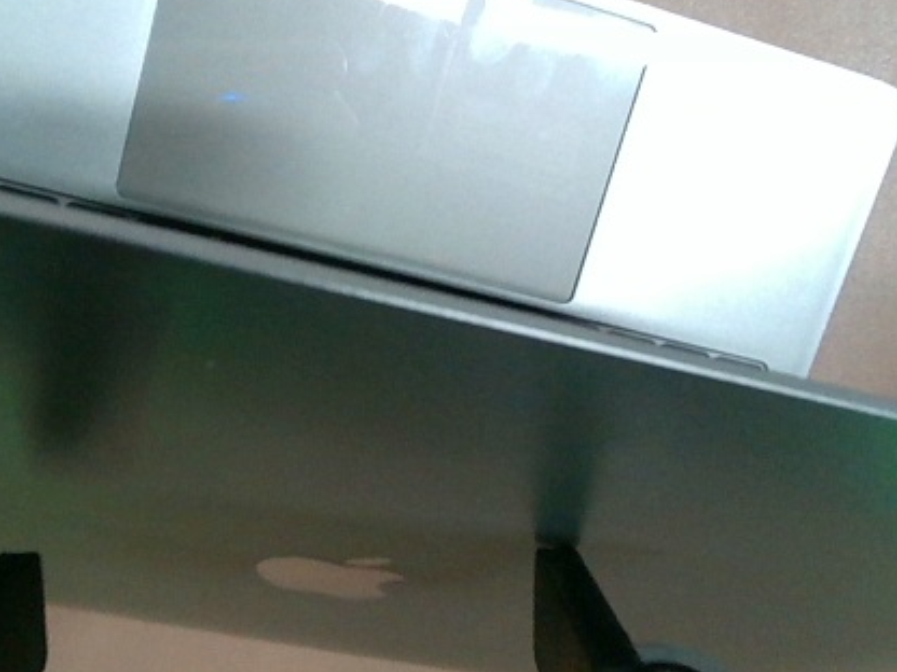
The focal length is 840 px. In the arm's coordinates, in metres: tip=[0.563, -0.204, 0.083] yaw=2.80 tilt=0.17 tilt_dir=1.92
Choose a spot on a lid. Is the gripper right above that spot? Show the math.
Lid: pixel (296, 416)
Going straight down, the gripper lands at: (292, 558)
Error right in the image: about 0.000 m
Error up in the image: about 0.051 m
Image right, in the arm's axes = (cos(yaw), sin(yaw)) = (cos(2.80), sin(2.80)) = (-0.942, 0.335)
Image up, in the arm's axes = (-sin(yaw), cos(yaw)) = (-0.335, -0.942)
Move = error right * image right + error up * image up = 0.000 * (-0.942, 0.335) + 0.051 * (-0.335, -0.942) = (-0.017, -0.048) m
Goal = tip + move = (0.563, -0.204) + (-0.017, -0.048) = (0.546, -0.252) m
Distance to move = sqrt((-0.017)^2 + (-0.048)^2) = 0.051 m
Lined up (within 0.02 m)? 0.051 >= 0.02, so no
